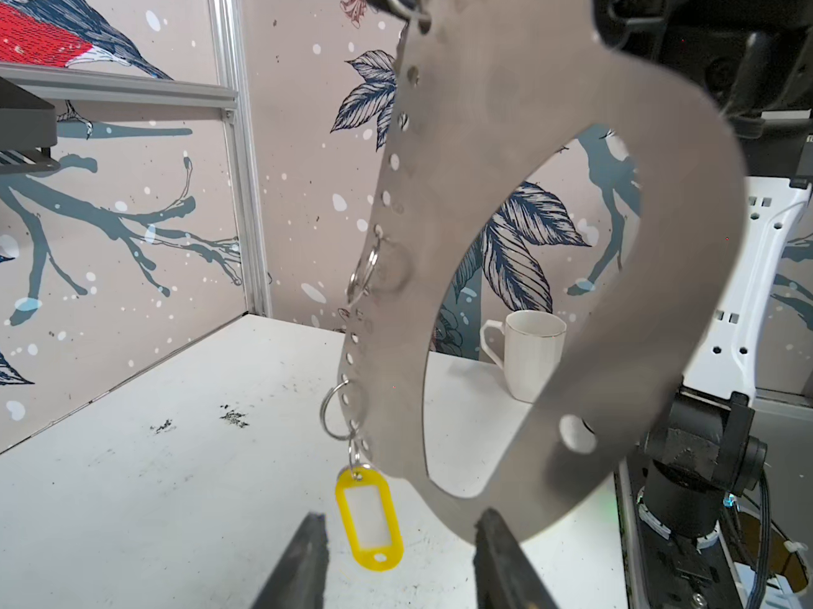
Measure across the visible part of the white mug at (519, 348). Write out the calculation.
Physical span ≈ 12.1 cm
Edge pixels: (508, 391), (529, 310)
Span in the image = √((529 - 508)² + (391 - 310)²) = 84 px
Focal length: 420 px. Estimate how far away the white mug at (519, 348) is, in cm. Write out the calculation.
Distance = focal length × physical span / span in the image = 420 × 12.1 / 84 = 60.5 cm
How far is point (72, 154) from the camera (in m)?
0.60
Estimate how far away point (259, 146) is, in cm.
85.1
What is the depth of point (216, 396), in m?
0.64
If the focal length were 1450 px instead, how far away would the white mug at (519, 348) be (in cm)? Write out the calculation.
Distance = focal length × physical span / span in the image = 1450 × 12.1 / 84 = 208.9 cm
